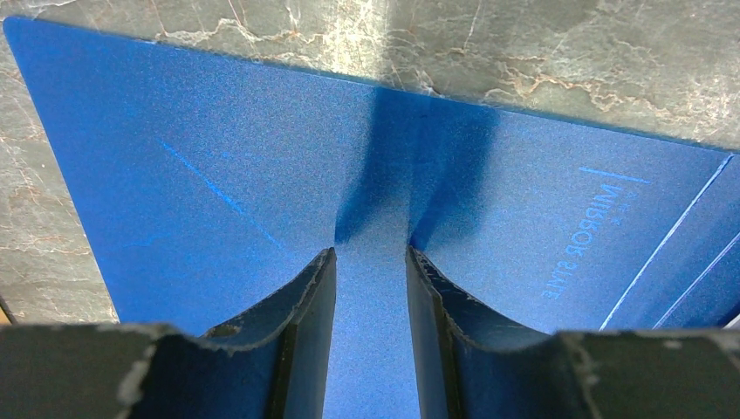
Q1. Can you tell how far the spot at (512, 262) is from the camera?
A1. Looks like 6 in.

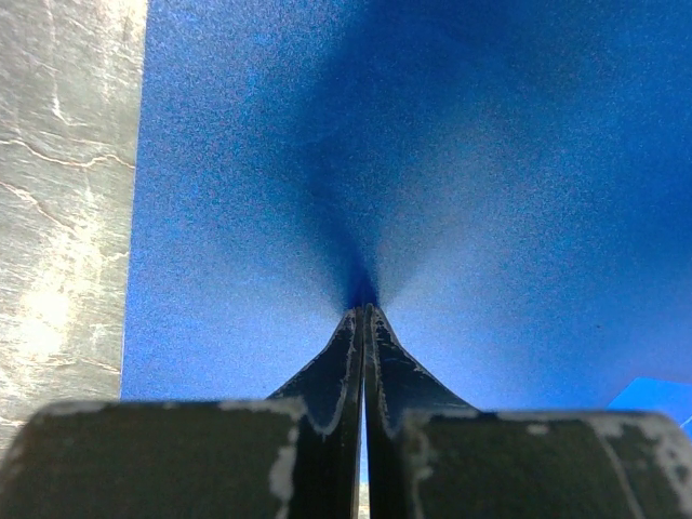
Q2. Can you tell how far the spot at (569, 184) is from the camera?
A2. Looks like 5 in.

